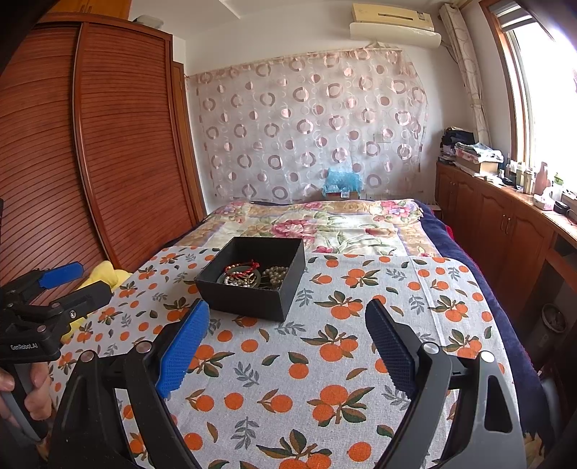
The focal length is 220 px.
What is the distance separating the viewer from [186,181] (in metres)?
1.31

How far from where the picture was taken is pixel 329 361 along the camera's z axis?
21.8 centimetres

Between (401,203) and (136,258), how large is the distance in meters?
1.59

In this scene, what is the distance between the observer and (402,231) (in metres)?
1.04

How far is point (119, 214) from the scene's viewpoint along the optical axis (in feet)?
2.67

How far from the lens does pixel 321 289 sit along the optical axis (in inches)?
12.78

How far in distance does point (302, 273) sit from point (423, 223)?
1054 millimetres

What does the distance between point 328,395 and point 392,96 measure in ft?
7.20

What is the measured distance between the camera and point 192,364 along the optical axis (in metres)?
0.23

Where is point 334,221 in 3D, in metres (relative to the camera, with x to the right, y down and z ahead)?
(0.271, -0.128, 1.253)

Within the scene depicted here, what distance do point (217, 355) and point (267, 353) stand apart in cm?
6.2

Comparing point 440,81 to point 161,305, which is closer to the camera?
point 161,305

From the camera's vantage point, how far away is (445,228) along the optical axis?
100.2 cm

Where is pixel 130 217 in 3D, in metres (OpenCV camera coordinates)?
(-0.766, -0.130, 0.883)

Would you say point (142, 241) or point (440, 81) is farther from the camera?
point (440, 81)

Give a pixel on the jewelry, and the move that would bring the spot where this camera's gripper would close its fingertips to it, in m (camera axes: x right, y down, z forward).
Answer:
[251, 276], offset (-0.056, 0.014, 0.211)

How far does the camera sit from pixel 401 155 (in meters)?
1.75

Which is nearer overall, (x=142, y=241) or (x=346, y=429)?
(x=346, y=429)
